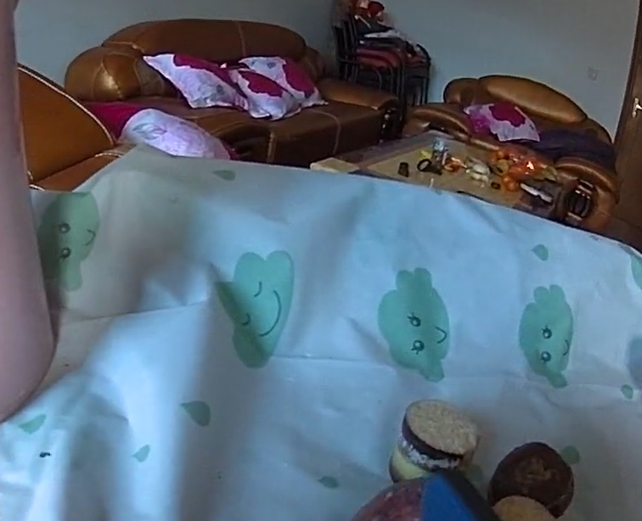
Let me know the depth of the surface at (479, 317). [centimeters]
about 30.0 cm
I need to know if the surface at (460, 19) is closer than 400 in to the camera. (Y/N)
Y
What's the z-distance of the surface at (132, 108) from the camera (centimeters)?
about 134.2 cm
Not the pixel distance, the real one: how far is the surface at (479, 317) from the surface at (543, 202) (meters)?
about 1.843 m
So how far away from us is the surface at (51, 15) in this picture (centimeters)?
about 207.4 cm
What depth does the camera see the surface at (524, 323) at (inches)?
about 12.0 in
